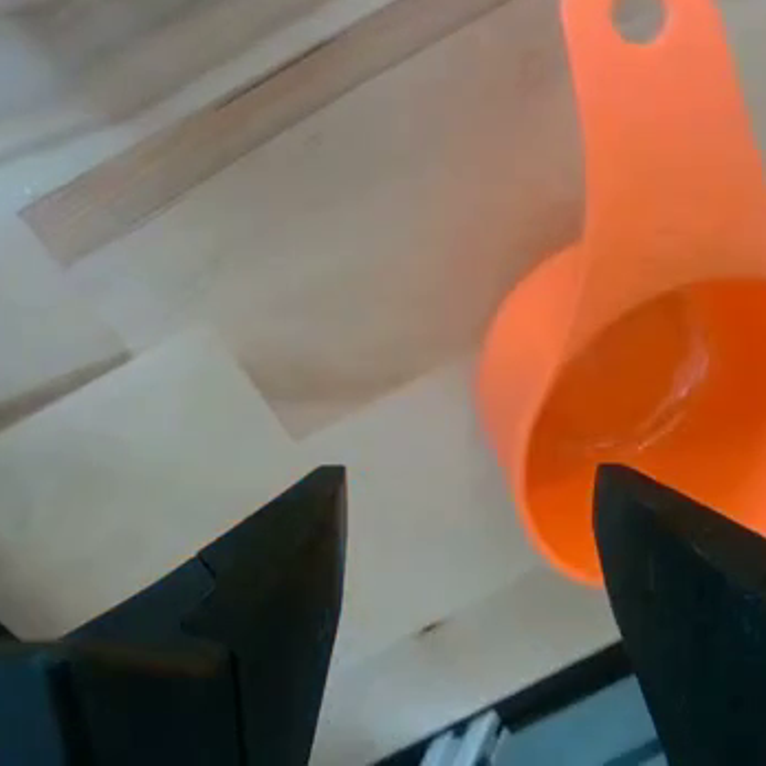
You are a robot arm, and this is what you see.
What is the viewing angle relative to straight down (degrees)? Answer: 28
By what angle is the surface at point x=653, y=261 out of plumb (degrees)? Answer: 86
